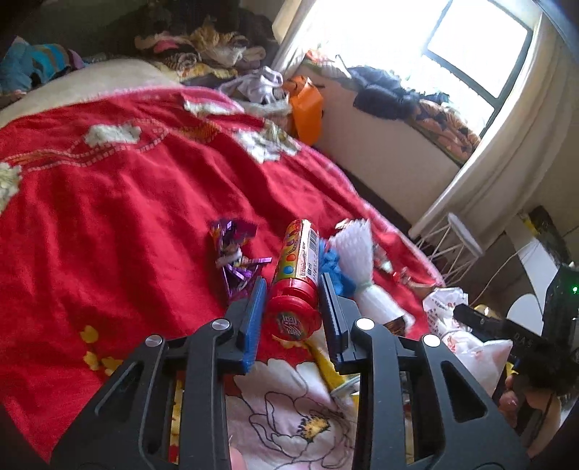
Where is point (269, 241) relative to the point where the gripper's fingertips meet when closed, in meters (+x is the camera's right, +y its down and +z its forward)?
(-0.021, -0.023, 0.101)

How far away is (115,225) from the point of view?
15.0cm

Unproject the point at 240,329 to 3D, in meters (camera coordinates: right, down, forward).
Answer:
(-0.018, 0.037, 0.076)

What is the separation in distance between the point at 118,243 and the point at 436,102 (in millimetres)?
1691

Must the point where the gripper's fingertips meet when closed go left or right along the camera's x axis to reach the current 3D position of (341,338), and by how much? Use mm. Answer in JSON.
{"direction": "right", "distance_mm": 19}

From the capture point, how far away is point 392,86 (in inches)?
45.36

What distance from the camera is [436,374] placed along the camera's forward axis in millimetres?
47

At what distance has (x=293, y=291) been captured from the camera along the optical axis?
0.11 metres

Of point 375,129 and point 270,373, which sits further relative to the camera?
point 375,129

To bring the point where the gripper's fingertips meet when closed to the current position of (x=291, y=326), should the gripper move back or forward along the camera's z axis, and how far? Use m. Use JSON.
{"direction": "back", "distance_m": 0.024}

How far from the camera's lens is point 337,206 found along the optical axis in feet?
1.03

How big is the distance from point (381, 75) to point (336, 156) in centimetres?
72.7

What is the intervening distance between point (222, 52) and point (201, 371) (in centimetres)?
165.7

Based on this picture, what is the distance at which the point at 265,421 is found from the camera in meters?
0.11

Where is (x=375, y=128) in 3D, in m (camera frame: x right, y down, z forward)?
(0.584, -0.698, 1.333)

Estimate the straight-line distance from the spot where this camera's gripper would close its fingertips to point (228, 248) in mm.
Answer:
68

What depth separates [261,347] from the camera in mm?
141

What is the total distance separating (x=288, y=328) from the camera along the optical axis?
107 mm

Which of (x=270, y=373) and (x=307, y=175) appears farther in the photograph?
(x=307, y=175)

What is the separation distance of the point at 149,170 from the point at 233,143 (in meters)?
0.13

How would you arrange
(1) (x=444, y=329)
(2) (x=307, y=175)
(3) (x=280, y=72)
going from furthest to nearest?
1. (3) (x=280, y=72)
2. (2) (x=307, y=175)
3. (1) (x=444, y=329)

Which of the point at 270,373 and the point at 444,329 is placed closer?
the point at 270,373

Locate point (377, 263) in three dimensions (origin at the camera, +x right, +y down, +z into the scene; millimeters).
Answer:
(111, 43, 266)

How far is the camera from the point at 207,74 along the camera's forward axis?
45.27 inches

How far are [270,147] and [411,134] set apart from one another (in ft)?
4.12

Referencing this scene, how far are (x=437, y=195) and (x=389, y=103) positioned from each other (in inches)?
26.86

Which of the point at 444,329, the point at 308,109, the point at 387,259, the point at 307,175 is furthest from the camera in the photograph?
the point at 308,109
